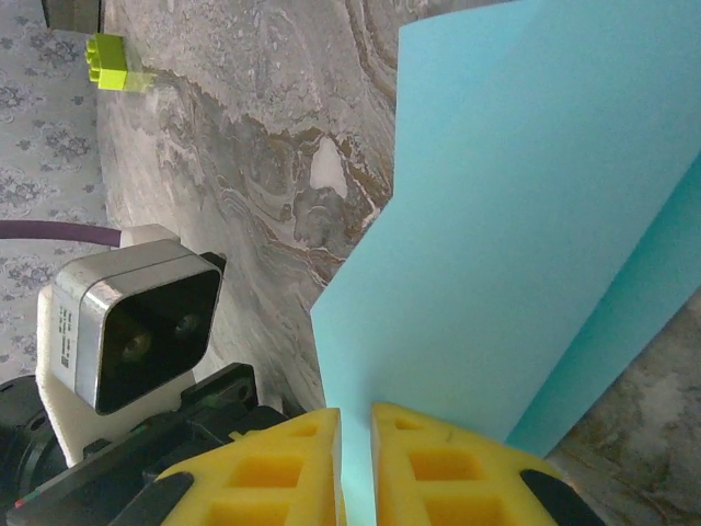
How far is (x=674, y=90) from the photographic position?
6.2cm

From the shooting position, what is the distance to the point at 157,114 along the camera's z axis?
295mm

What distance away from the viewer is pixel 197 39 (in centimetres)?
21.4

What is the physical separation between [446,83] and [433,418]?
72 mm

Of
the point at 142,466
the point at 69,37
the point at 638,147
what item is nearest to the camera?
the point at 638,147

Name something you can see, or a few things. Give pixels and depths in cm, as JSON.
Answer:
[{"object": "paper", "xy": [526, 219], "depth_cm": 8.0}]

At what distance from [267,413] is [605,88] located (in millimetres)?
147

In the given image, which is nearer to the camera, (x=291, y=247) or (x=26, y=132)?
(x=291, y=247)

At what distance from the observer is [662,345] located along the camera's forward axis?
0.227ft

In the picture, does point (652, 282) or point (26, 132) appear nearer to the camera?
point (652, 282)

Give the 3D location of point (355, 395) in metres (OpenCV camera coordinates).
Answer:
(0.001, 0.032, 0.104)

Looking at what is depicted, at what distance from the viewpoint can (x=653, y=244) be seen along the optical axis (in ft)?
0.223

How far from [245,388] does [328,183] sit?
0.107 m

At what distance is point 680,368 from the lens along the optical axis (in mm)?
68

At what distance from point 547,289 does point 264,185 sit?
0.127m

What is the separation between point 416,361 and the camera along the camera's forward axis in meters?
0.094

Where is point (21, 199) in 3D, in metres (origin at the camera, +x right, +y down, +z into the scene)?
(-0.428, -0.082, 0.548)

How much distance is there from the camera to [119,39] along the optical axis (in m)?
0.353
